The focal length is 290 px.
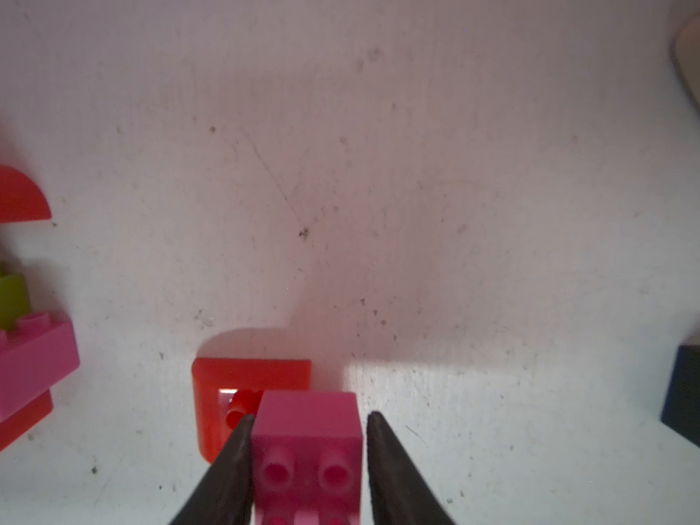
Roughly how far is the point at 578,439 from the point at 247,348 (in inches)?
5.67

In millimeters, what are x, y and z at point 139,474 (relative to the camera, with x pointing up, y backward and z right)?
(-92, -125, -97)

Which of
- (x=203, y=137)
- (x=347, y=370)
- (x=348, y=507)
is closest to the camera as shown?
(x=348, y=507)

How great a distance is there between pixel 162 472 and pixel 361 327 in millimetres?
112

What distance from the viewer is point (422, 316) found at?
0.397 ft

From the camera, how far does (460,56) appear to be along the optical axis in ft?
0.34

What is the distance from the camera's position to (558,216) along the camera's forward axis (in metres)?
0.12

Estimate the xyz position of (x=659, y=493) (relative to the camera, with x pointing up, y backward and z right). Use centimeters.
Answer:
(-9.3, -14.5, 13.2)

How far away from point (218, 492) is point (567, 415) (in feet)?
0.46

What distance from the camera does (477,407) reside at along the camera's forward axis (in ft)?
0.43

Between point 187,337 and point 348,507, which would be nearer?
point 348,507

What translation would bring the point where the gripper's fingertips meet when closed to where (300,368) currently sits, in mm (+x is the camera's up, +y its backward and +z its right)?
(11, -21, -9)

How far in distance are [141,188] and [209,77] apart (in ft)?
0.15

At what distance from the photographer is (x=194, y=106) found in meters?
0.10

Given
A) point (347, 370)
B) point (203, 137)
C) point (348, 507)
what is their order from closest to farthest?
point (348, 507) < point (203, 137) < point (347, 370)

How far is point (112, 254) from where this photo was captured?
105 millimetres

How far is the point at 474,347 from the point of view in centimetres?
12.5

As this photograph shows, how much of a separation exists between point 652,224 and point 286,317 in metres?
0.14

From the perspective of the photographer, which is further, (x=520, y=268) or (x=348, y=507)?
(x=520, y=268)

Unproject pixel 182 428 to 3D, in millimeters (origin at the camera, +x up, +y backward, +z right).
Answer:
(-69, -122, -75)

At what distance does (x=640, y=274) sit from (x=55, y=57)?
0.736 ft

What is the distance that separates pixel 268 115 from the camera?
3.98 inches

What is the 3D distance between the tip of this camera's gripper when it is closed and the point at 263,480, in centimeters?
2.4

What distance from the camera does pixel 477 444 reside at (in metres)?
0.13

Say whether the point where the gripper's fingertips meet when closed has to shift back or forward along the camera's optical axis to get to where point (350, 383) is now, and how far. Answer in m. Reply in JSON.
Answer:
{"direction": "forward", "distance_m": 0.030}

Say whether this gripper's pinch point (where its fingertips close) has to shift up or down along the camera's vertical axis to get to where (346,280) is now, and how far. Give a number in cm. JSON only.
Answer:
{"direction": "up", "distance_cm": 4.4}

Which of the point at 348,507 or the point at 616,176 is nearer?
the point at 348,507
